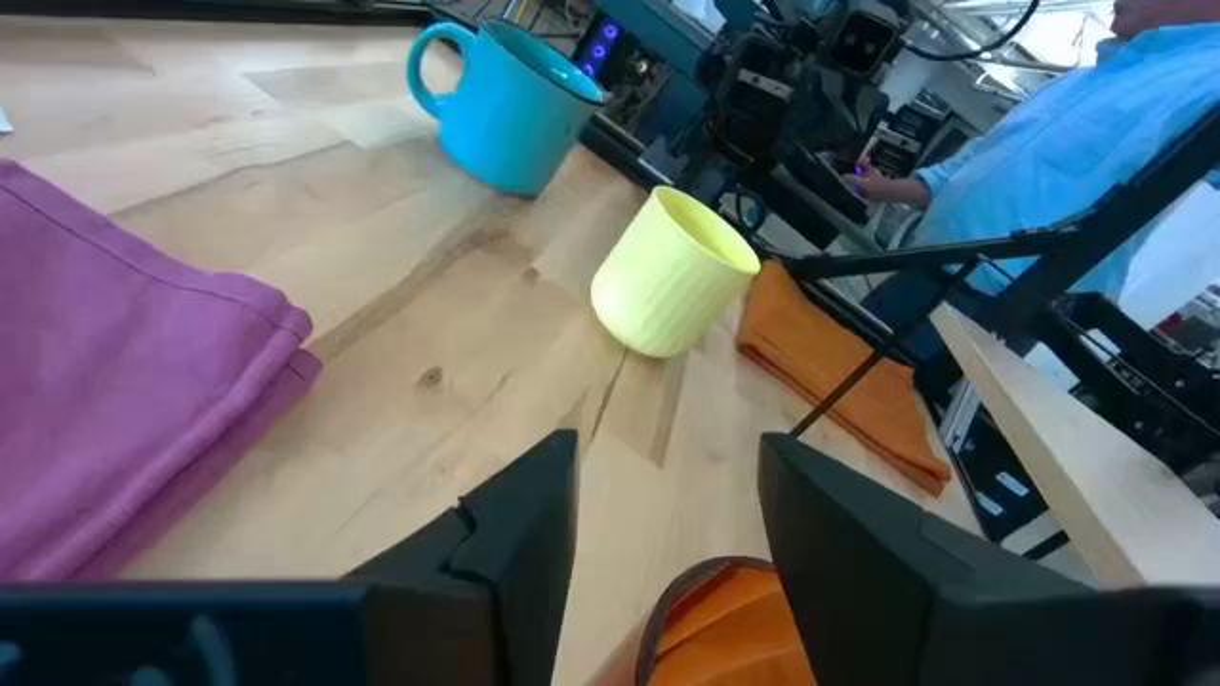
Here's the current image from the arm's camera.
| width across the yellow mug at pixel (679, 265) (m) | 0.082 |
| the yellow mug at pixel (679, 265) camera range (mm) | 386 |
